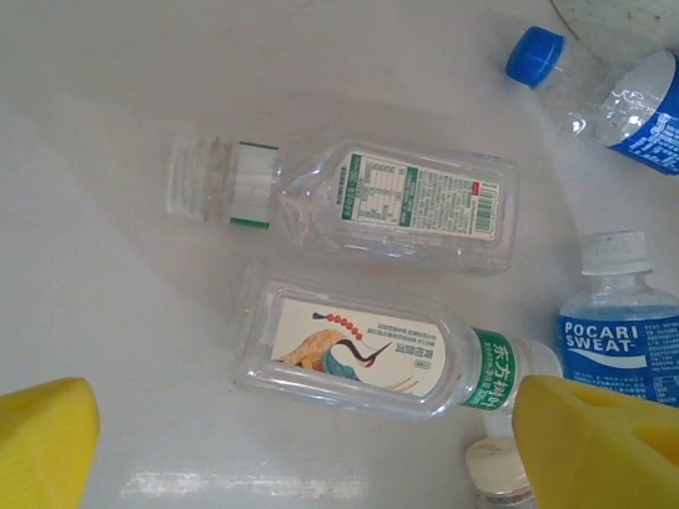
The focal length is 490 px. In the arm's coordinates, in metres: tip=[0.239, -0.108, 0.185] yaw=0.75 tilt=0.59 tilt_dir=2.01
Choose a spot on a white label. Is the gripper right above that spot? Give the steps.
White label: pixel (388, 352)
Spot straight below the gripper: (251, 335)
Error right in the picture ≈ 0.058 m
Error up in the picture ≈ -0.009 m
Picture right, in the arm's axes = (cos(yaw), sin(yaw)) = (cos(0.75), sin(0.75)) = (0.732, 0.682)
Picture up, in the arm's axes = (-sin(yaw), cos(yaw)) = (-0.682, 0.732)
Move = error right × picture right + error up × picture up = 0.058 × (0.732, 0.682) + (-0.009) × (-0.682, 0.732) = (0.049, 0.033) m
New position = tip + move = (0.239, -0.108) + (0.049, 0.033) = (0.288, -0.075) m
Distance to move = √(0.049² + 0.033²) = 0.059 m
Lined up (within 0.02 m)? 0.059 ≥ 0.02, so no
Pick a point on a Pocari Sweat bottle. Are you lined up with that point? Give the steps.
Pocari Sweat bottle: pixel (627, 333)
Spot straight below the gripper: (251, 335)
Error right in the picture ≈ 0.181 m
Error up in the picture ≈ -0.007 m
Picture right, in the arm's axes = (cos(yaw), sin(yaw)) = (cos(0.75), sin(0.75)) = (0.732, 0.682)
Picture up, in the arm's axes = (-sin(yaw), cos(yaw)) = (-0.682, 0.732)
Move = error right × picture right + error up × picture up = 0.181 × (0.732, 0.682) + (-0.007) × (-0.682, 0.732) = (0.137, 0.118) m
New position = tip + move = (0.239, -0.108) + (0.137, 0.118) = (0.376, 0.010) m
Distance to move = √(0.137² + 0.118²) = 0.181 m
Lined up (within 0.02 m)? 0.181 ≥ 0.02, so no
